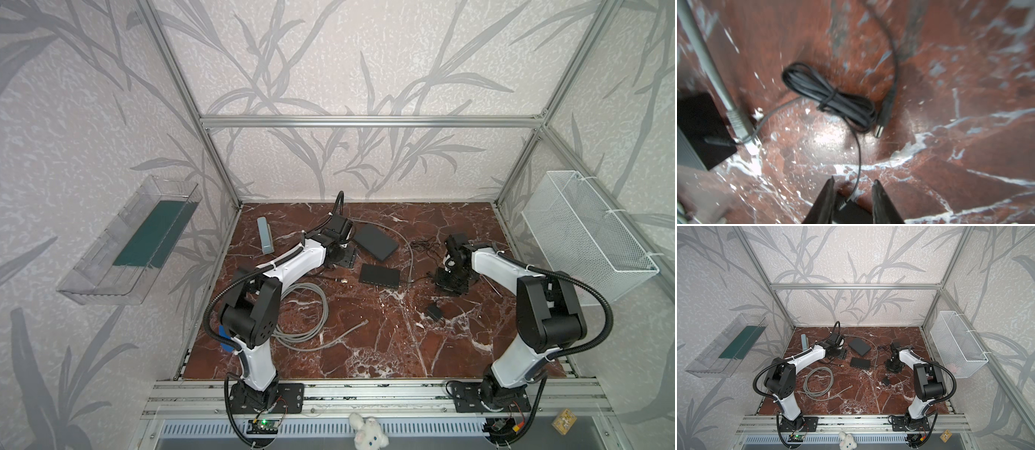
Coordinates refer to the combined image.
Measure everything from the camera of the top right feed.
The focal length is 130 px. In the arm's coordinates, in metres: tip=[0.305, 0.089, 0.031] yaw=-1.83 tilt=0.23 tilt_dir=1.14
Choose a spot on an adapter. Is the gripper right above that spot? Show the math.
Adapter: pixel (851, 211)
Spot straight below the gripper: (855, 161)
Offset right in the picture ≈ 0.006 m, after correcting for the viewing angle (in raw pixels, the point is left of the landing spot)
Offset up in the picture ≈ 0.016 m, after correcting for the viewing angle (in raw pixels, the point is below the landing spot)
Picture right, in the arm's axes = (cos(yaw), sin(yaw)) = (cos(-1.83), sin(-1.83)) = (-0.256, -0.967)
Picture up, in the arm's axes = (-sin(yaw), cos(yaw)) = (0.967, -0.256)
Move = offset right × picture right + offset up × picture up = 0.006 × (-0.256, -0.967) + 0.016 × (0.967, -0.256) = (0.014, -0.010) m
Target = tip + move = (0.305, 0.089) + (0.014, -0.010) = (0.319, 0.079) m
Length of the move = √(0.014² + (-0.010)²) = 0.017 m
Lined up (within 0.02 m)? 0.017 < 0.02, so yes
